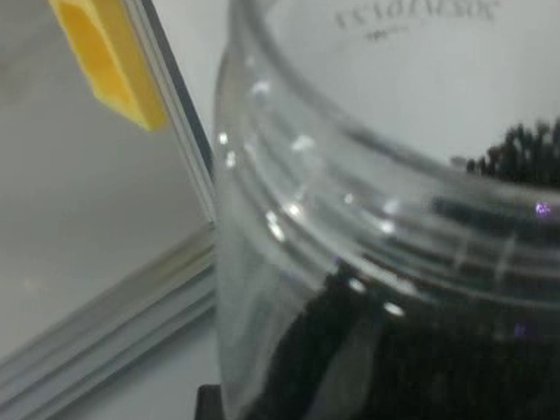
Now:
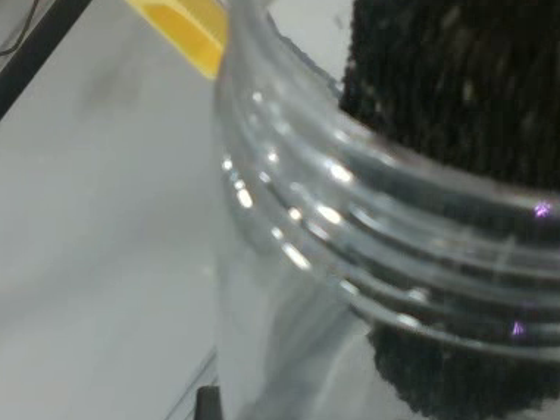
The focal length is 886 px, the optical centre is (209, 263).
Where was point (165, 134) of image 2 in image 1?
[32, 140]
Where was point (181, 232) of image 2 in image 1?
[12, 238]
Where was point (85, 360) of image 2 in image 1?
out of view
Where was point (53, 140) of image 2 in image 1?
out of view
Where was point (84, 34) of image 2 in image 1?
out of view
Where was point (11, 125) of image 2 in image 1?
out of view
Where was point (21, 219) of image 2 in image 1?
out of view
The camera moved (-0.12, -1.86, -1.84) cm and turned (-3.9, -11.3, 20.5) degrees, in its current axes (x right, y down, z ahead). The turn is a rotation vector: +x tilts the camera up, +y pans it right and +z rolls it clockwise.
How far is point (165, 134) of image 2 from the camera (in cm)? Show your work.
Same point in image 1: (32, 140)
Lens distortion: small
With the camera's turn undone = (32, 140) rotated by (3.9, 11.3, -20.5) degrees = (163, 121)
Shift in y = 121 − 134 = -13 px
Pixels from centre = 121 − 263 = -142 px
Depth = (focal length × move down − pixels from centre × move ahead) / shift = (886 × (-1.86) − (-142) × (-1.84)) / (-13) = (-1647.96 − 261.28) / (-13) = -1909.24 / (-13) = 146.9 cm
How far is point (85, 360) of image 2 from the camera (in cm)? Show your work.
Same point in image 1: out of view, so can't triangulate
Estimated depth ≈ 126.4 cm
